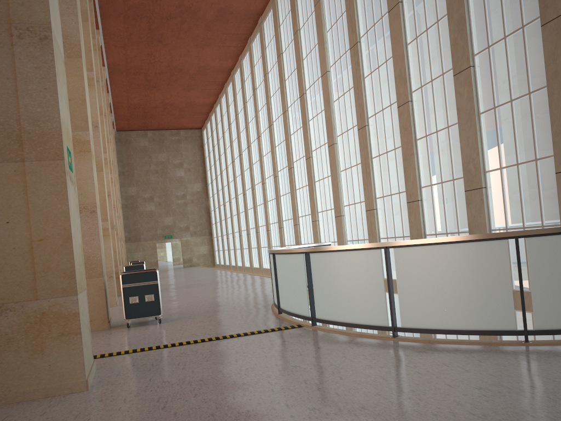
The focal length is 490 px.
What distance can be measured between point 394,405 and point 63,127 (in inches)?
249

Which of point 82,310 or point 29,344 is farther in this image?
point 82,310

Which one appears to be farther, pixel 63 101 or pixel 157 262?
pixel 157 262

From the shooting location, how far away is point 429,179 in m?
16.7

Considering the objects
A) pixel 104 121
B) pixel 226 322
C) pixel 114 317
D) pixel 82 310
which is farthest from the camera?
pixel 104 121

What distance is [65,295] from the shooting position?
7.28m

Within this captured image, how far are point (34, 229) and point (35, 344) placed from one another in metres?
1.71

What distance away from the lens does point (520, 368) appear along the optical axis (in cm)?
625

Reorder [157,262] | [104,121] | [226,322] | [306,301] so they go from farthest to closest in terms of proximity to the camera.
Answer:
[157,262], [104,121], [226,322], [306,301]

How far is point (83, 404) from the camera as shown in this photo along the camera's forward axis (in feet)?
21.4

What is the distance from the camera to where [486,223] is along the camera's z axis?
14.0 metres

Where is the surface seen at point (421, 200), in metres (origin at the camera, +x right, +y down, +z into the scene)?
(4.96, -0.36, 17.17)

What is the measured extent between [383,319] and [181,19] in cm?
2962

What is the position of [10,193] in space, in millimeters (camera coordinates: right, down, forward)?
(-3992, -249, 7234)

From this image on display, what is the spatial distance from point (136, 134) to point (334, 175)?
42.3m

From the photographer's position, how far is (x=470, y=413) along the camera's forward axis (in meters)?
4.91

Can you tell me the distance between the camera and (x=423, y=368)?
6.68 m

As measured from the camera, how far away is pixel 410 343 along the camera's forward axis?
8232mm

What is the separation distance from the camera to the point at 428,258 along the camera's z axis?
8.31 metres

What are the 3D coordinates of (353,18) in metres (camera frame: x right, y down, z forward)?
(3.08, -8.00, 20.97)

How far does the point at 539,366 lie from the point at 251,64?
3395cm

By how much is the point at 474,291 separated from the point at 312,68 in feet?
66.8

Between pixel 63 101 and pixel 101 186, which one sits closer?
pixel 63 101
